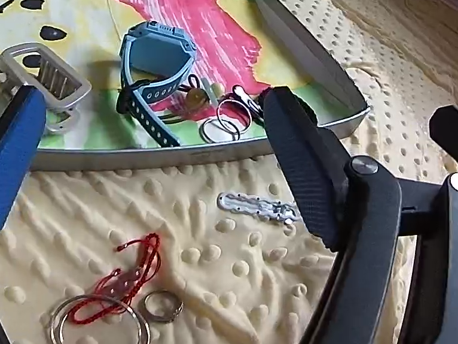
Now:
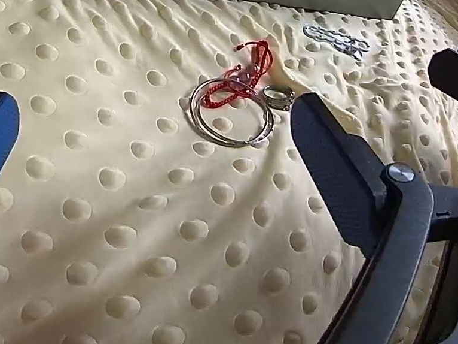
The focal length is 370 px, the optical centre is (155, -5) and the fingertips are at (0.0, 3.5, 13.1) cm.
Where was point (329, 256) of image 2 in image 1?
out of view
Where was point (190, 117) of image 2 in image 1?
[51, 337]
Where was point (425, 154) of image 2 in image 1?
out of view
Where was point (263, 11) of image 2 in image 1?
[163, 186]
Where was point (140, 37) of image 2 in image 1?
out of view
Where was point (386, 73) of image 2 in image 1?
[320, 247]
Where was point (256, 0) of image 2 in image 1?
[159, 166]
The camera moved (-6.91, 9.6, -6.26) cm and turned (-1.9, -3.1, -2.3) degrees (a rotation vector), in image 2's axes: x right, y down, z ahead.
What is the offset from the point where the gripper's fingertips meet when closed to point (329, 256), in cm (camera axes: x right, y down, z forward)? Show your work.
Match in image 1: out of view, so can't triangulate
Depth ≈ 11.8 cm
Right of the camera ≈ 7.6 cm
Down from the camera ≈ 11.4 cm
From the fingertips = (right, down, depth) − fingertips = (7.6, 11.4, 11.8) − (0.0, 3.5, 13.1) = (7.6, 7.9, -1.3) cm
Between the fingers? no
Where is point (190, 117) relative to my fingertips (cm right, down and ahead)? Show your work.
Match in image 1: (51, 337)
Lens distortion: too large to triangulate
Depth ≈ 18.2 cm
Right of the camera ≈ 1.8 cm
Down from the camera ≈ 6.2 cm
From the fingertips = (right, down, depth) − fingertips = (1.8, 6.2, 18.2) − (0.0, 3.5, 13.1) = (1.8, 2.7, 5.1) cm
Between the fingers? no
